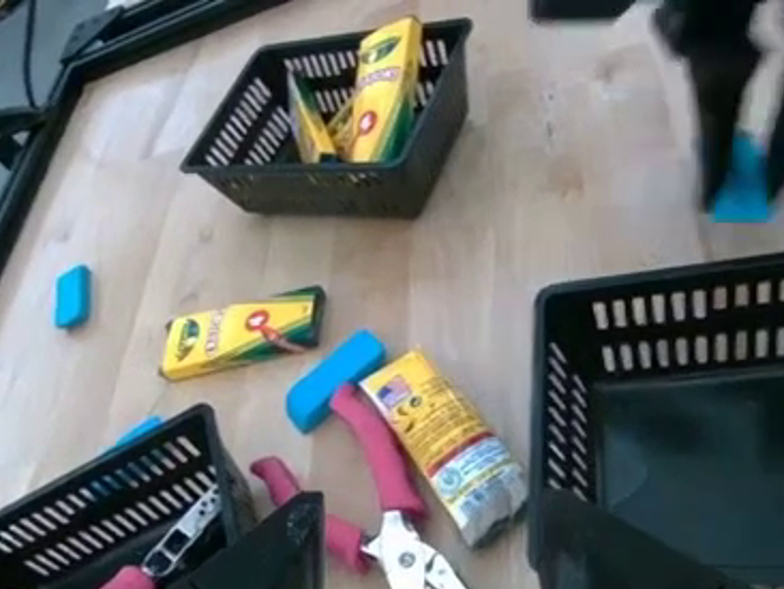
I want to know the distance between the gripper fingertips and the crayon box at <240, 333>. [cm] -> 29.2
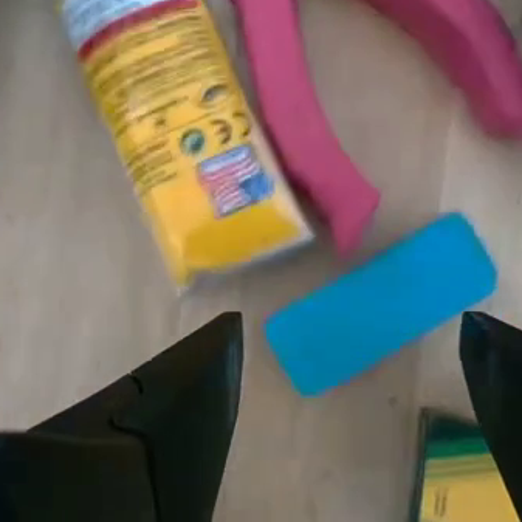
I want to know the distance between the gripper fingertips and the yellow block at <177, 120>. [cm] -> 6.2
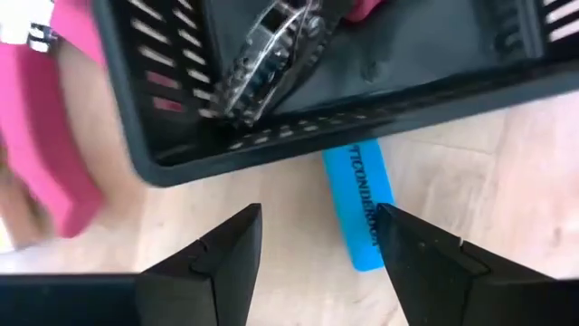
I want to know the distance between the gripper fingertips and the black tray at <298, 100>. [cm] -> 4.5
